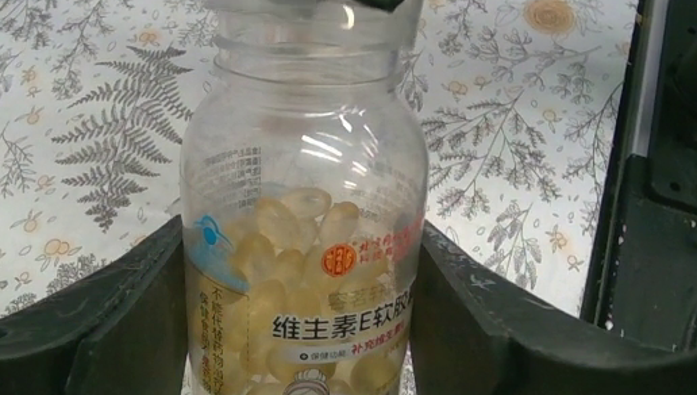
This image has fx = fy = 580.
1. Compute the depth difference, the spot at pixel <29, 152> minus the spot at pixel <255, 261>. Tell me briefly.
That's about 0.301 metres.
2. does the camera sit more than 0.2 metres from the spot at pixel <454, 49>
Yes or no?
Yes.
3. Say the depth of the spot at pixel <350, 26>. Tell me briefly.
Close to 0.092 metres.
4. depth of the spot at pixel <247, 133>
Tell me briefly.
Its depth is about 0.095 metres.
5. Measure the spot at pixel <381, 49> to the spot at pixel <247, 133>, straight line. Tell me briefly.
The distance is about 0.026 metres.
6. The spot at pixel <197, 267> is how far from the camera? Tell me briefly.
About 0.111 metres.
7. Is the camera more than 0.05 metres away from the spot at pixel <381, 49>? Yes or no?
Yes.
